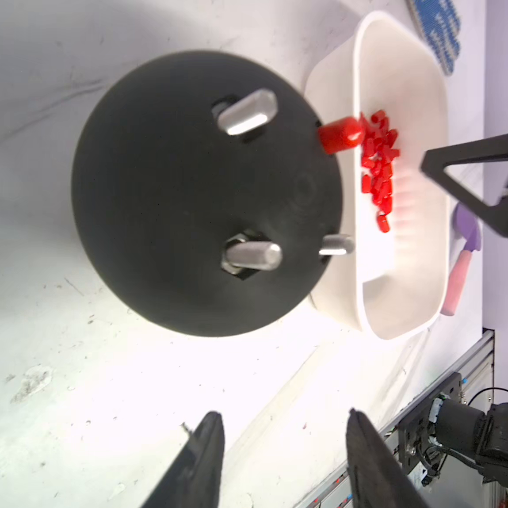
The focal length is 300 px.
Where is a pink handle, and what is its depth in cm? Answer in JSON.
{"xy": [460, 268], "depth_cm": 46.6}
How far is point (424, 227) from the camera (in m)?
0.335
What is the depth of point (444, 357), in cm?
49.6
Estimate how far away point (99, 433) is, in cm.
17.0
